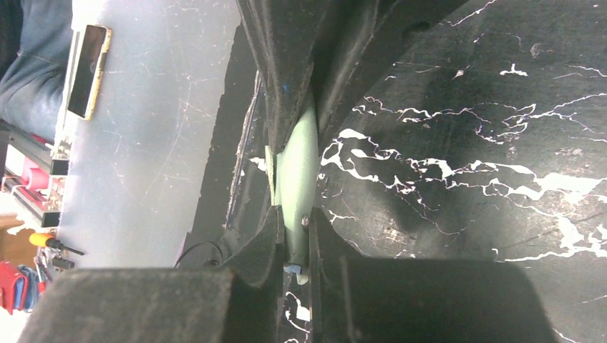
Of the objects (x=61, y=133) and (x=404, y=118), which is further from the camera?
(x=61, y=133)

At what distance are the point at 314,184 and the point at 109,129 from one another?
52.0 cm

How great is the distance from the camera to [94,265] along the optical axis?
0.53m

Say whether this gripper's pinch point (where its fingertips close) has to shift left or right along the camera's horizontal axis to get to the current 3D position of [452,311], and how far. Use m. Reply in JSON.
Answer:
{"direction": "right", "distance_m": 0.017}

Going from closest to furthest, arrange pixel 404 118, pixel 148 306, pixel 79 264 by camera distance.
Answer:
pixel 148 306 < pixel 404 118 < pixel 79 264

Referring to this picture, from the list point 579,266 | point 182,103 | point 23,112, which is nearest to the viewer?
point 579,266

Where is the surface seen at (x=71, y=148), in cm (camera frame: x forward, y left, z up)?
(59.5, 45.1, 5.0)

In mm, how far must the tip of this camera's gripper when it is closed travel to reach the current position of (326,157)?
150

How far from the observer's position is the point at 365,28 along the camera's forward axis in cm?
8.9

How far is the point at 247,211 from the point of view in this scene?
34.6 cm

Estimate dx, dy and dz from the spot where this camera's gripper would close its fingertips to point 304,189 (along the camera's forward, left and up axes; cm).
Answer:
(-3.0, -0.2, 1.3)

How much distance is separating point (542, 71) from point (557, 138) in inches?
1.81

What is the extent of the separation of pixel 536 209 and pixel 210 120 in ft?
1.10

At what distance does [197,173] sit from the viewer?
0.39 meters

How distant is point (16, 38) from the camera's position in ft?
2.56

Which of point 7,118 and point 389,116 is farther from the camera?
point 7,118

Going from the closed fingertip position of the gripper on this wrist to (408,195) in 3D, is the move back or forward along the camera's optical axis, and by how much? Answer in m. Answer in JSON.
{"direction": "forward", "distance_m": 0.102}

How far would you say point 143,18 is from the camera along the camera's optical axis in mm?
474

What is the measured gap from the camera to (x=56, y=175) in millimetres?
597

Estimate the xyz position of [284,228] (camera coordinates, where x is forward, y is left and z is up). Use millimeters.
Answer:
(121, 8, -21)

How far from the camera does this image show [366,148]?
0.892 ft

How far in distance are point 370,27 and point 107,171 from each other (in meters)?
0.56

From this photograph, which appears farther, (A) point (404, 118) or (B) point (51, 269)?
(B) point (51, 269)

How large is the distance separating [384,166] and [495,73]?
4.14 inches

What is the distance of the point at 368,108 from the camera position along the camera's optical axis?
272 mm

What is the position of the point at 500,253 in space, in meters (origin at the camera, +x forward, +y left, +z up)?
(0.216, -0.138, -0.055)

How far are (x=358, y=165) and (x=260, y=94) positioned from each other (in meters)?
0.14
